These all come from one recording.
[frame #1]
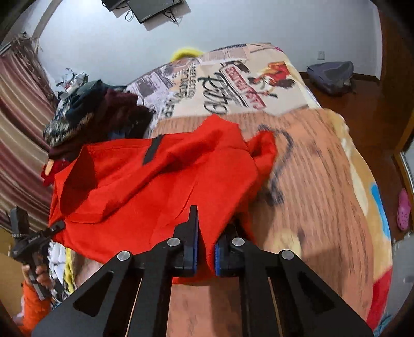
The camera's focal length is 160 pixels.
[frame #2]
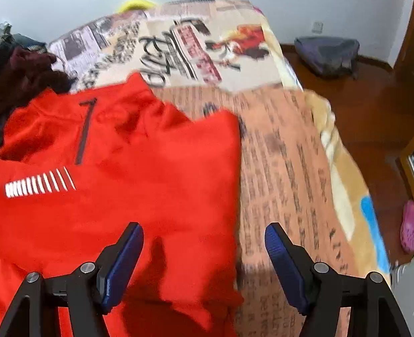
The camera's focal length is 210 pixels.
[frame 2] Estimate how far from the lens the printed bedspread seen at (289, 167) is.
Approx. 17.8 centimetres

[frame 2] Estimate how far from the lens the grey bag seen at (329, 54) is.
Approx. 91.6 centimetres

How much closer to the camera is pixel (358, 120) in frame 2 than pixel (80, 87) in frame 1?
26.1 centimetres

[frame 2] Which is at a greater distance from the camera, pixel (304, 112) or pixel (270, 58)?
Pixel (270, 58)

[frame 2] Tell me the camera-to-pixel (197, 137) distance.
Approx. 19.0 centimetres

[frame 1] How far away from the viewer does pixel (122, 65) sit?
Approx. 117.7 centimetres

